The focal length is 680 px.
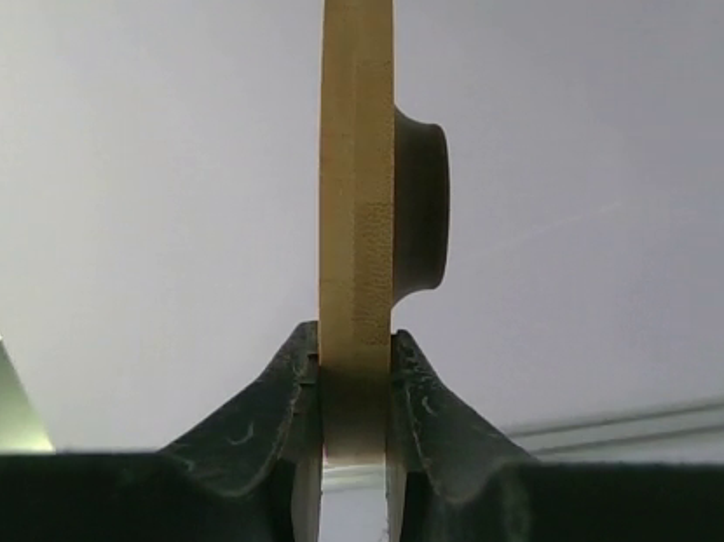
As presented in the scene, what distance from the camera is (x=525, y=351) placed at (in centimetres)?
67.7

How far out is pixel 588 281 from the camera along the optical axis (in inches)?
25.16

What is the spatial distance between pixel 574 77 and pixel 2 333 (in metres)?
0.64

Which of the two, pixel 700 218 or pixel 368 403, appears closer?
pixel 368 403

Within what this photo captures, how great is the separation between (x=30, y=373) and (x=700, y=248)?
0.71 metres

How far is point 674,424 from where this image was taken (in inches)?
26.14

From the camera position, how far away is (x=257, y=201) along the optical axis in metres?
0.65

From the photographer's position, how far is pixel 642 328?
65.0cm

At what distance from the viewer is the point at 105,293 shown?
70.7cm

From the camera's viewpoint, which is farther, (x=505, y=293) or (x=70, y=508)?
(x=505, y=293)

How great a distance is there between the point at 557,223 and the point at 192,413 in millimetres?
439

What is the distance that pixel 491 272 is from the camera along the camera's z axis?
2.132 feet

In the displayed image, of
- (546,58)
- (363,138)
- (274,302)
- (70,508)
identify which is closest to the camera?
(70,508)

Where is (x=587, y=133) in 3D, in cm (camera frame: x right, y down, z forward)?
(19.6, -12.0, 58.7)

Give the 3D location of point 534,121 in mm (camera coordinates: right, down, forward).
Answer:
(151, -131, 589)

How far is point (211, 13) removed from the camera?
58.4 centimetres

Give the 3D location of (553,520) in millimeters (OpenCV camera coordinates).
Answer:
(11, 14, 38)

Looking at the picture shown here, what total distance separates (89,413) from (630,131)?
0.64 m

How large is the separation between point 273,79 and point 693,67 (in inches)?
14.00

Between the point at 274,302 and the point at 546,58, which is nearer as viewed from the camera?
the point at 546,58

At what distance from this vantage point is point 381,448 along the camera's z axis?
0.396ft

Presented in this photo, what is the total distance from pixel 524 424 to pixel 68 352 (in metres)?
0.49

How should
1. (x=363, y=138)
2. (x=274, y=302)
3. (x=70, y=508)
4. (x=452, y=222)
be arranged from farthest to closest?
(x=274, y=302)
(x=452, y=222)
(x=363, y=138)
(x=70, y=508)
